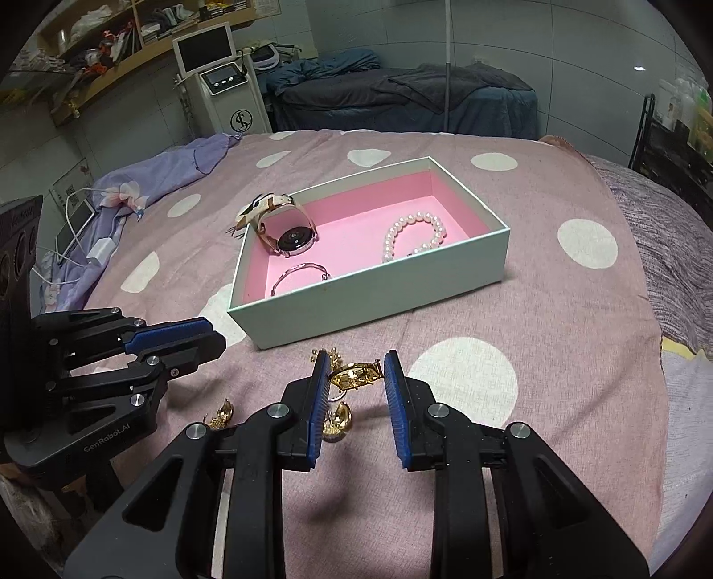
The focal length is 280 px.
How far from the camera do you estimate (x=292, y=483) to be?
127 mm

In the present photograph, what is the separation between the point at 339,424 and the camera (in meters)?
0.148

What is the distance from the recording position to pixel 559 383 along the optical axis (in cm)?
12.7

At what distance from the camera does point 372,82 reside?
0.845 m

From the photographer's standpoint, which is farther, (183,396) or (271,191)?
(271,191)

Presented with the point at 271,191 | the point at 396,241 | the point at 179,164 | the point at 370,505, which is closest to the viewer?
the point at 370,505

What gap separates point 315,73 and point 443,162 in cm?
166.0

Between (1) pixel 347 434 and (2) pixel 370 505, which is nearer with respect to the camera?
(2) pixel 370 505

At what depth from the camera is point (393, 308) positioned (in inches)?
7.56

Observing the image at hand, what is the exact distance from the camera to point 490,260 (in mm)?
174

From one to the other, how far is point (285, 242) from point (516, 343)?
0.769 feet

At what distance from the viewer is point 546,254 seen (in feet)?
0.645

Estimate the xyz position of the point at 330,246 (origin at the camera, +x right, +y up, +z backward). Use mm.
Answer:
(-25, 41, -271)

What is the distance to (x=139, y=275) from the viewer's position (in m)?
0.290

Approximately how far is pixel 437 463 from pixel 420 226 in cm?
23.1

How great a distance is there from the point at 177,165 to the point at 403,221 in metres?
0.571

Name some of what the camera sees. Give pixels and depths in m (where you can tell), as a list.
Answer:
- gold earring (354,377): 0.124 m
- charger cable (67,209)
- lilac cloth (147,178): 0.477 m

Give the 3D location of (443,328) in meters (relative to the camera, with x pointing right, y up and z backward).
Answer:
(0.060, -0.028, -0.180)
